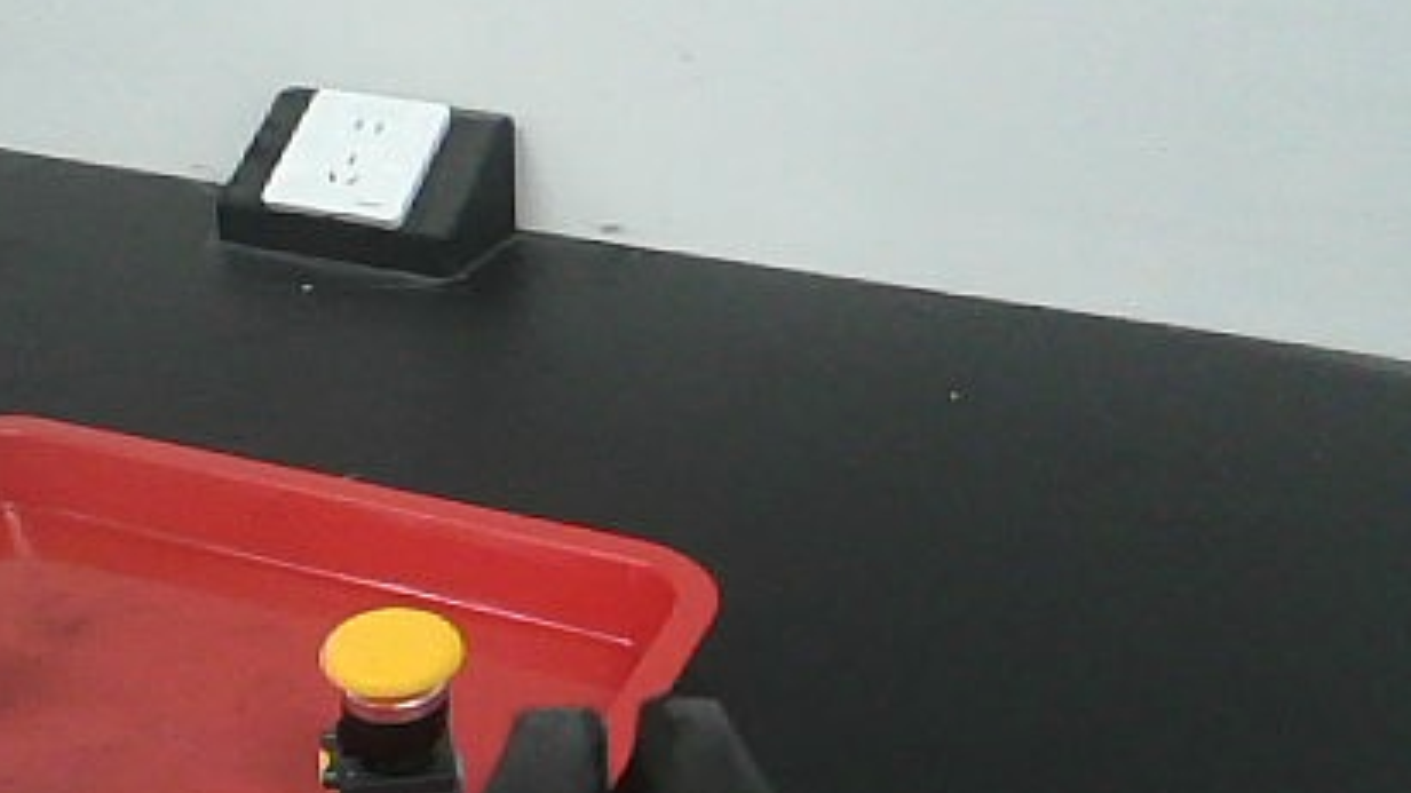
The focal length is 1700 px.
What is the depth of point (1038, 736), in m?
0.564
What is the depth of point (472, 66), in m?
0.965
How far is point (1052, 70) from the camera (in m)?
0.848
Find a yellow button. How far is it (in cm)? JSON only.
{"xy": [386, 650], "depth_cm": 46.3}
